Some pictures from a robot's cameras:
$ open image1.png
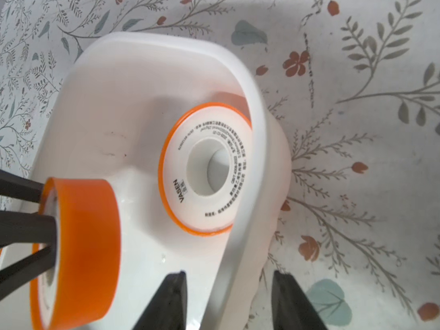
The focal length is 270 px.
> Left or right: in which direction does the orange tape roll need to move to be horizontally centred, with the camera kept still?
right
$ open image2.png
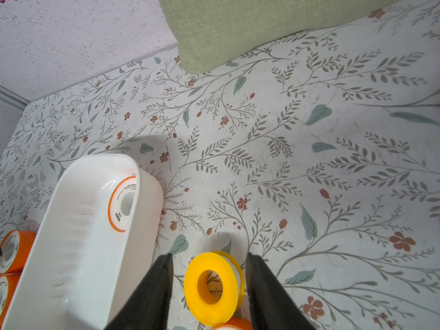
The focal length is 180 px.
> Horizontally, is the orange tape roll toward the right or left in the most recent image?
left
